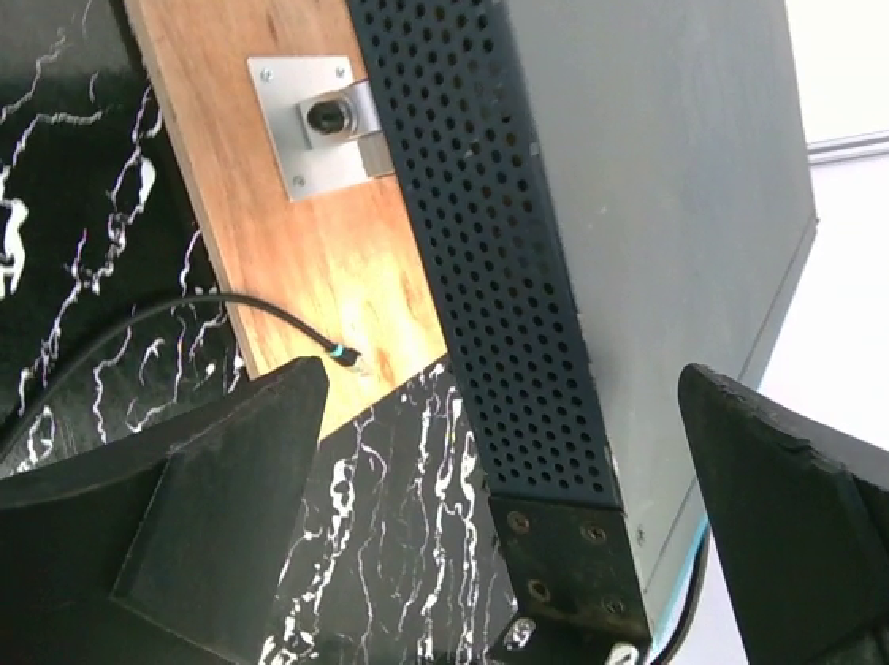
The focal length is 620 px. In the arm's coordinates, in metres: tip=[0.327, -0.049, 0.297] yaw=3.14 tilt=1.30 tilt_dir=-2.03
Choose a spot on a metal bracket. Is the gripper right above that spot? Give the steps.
Metal bracket: pixel (322, 119)
Where the gripper would land: left of the image
Gap right in the image ≈ 0.142 m
Gap up in the image ≈ 0.182 m
Image right, in the arm's axes = (cos(yaw), sin(yaw)) = (cos(3.14), sin(3.14)) = (-1.000, 0.002)
Image up, in the arm's axes = (-sin(yaw), cos(yaw)) = (-0.002, -1.000)
Move = gap right × image right + gap up × image up = 0.142 × (-1.000, 0.002) + 0.182 × (-0.002, -1.000) = (-0.142, -0.182) m
Goal = tip + move = (0.327, -0.049) + (-0.142, -0.182) = (0.185, -0.231) m
Distance to move = √((-0.142)² + (-0.182)²) = 0.231 m
Lined up (within 0.02 m)? 0.231 ≥ 0.02, so no
